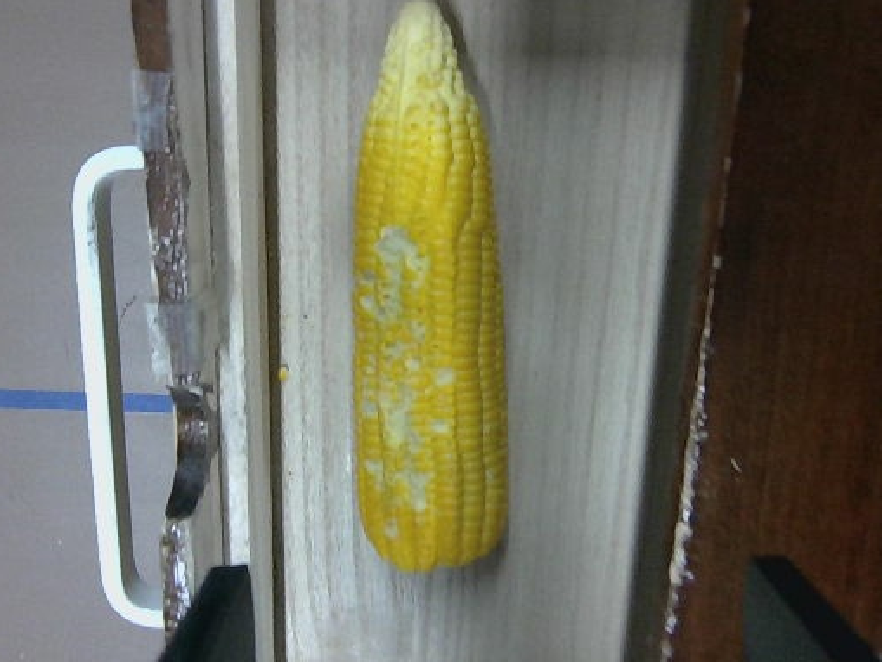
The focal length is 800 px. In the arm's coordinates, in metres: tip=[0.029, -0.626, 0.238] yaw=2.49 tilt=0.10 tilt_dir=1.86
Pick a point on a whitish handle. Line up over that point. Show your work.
Whitish handle: at (130, 595)
Going straight down, the gripper lands at: (449, 429)
Offset right in the picture ≈ -0.110 m
Offset up in the picture ≈ -0.065 m
Picture right, in the arm's axes = (cos(yaw), sin(yaw)) = (cos(2.49), sin(2.49)) = (-0.795, 0.606)
Picture up, in the arm's axes = (-sin(yaw), cos(yaw)) = (-0.606, -0.795)
Move = offset right × picture right + offset up × picture up = -0.110 × (-0.795, 0.606) + (-0.065) × (-0.606, -0.795) = (0.127, -0.015) m
Goal = tip + move = (0.029, -0.626) + (0.127, -0.015) = (0.156, -0.641) m
Length of the move = √(0.127² + (-0.015)²) = 0.128 m
Lined up to begin with (within 0.02 m)? 0.128 ≥ 0.02, so no
